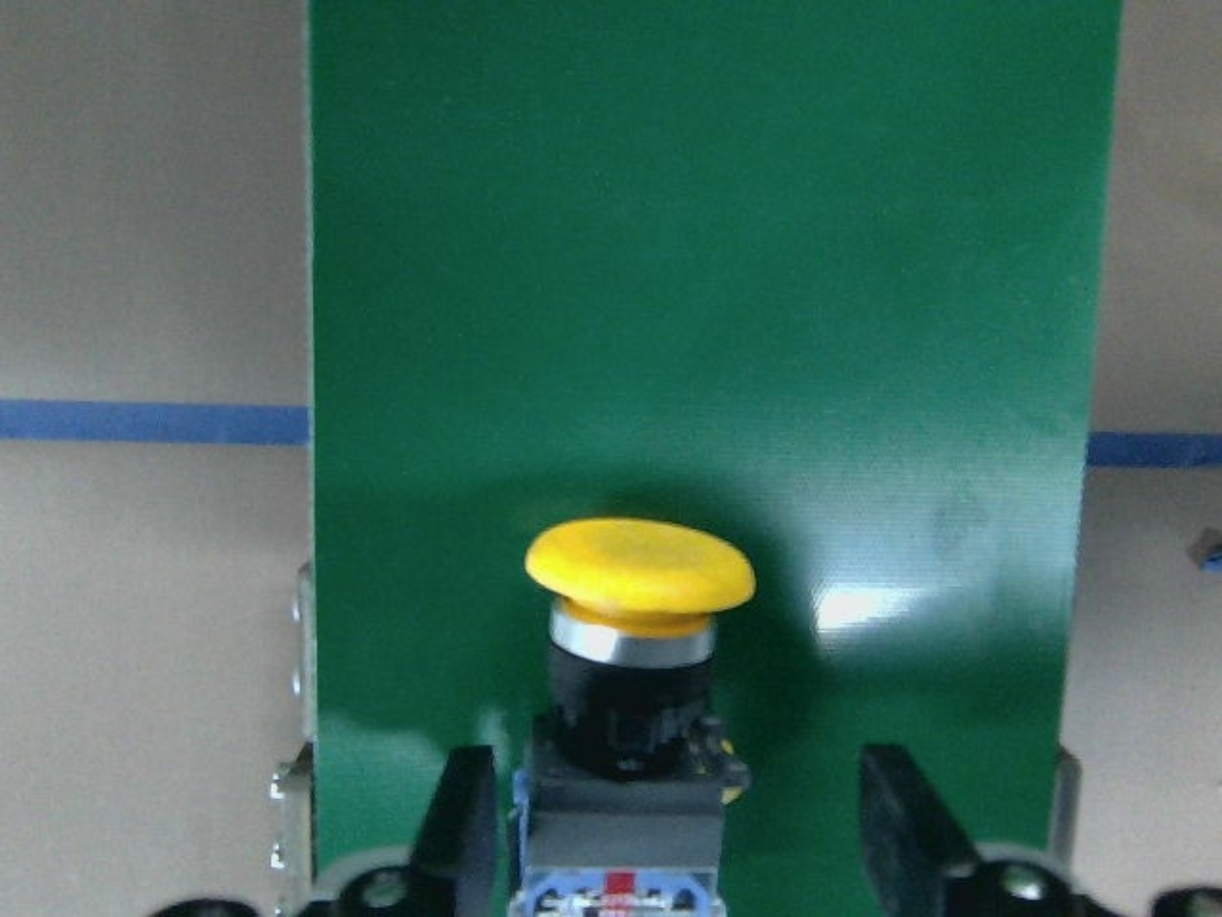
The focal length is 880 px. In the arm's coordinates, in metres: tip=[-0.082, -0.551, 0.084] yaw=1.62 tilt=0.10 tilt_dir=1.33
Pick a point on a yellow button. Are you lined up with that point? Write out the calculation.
Yellow button: at (642, 577)
Where the gripper would land: (684, 779)
Offset right in the picture ≈ -0.008 m
Offset up in the picture ≈ 0.039 m
Picture right, in the arm's axes = (cos(yaw), sin(yaw)) = (cos(1.62), sin(1.62)) = (-0.049, 0.999)
Picture up, in the arm's axes = (-sin(yaw), cos(yaw)) = (-0.999, -0.049)
Move = offset right × picture right + offset up × picture up = -0.008 × (-0.049, 0.999) + 0.039 × (-0.999, -0.049) = (-0.039, -0.010) m
Goal = tip + move = (-0.082, -0.551) + (-0.039, -0.010) = (-0.121, -0.561) m
Length of the move = √((-0.039)² + (-0.010)²) = 0.040 m
Lined up (within 0.02 m)? 0.040 ≥ 0.02, so no
